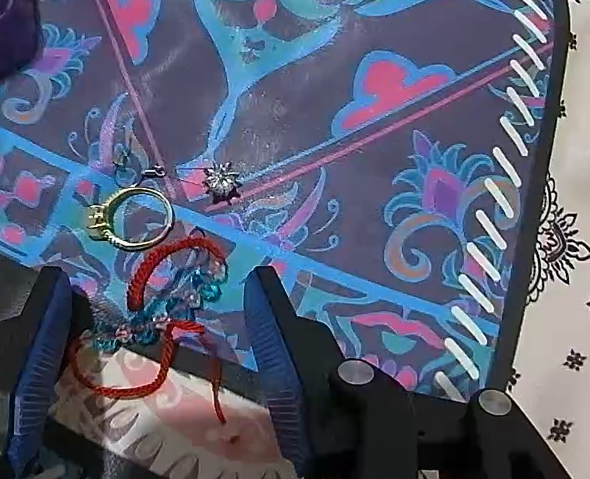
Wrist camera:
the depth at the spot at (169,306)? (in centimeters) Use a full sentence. Seen from the camera, the spot at (169,306) lies at a depth of 12.2 centimeters.
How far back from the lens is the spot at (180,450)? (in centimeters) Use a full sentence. The estimated depth of the spot at (180,450) from the camera is 10.6 centimeters.
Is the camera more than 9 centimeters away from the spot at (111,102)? yes
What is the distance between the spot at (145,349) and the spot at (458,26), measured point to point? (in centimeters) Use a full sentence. The spot at (145,349) and the spot at (458,26) sit about 13.6 centimeters from each other.
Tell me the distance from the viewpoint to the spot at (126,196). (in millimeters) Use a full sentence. The spot at (126,196) has a depth from the camera of 132 millimeters.
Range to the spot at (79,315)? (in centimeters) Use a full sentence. Looking through the camera, the spot at (79,315) is about 11.7 centimeters away.
